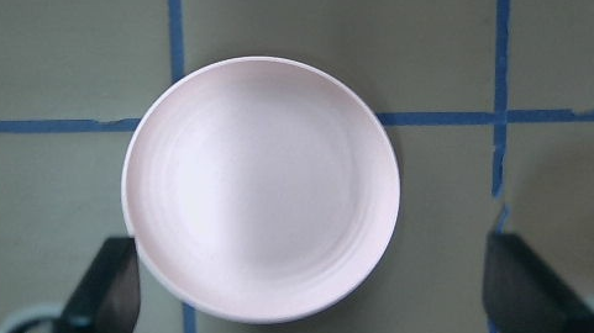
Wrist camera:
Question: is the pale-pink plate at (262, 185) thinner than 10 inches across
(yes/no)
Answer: Yes.

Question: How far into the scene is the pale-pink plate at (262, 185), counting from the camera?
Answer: 17.1 inches from the camera.

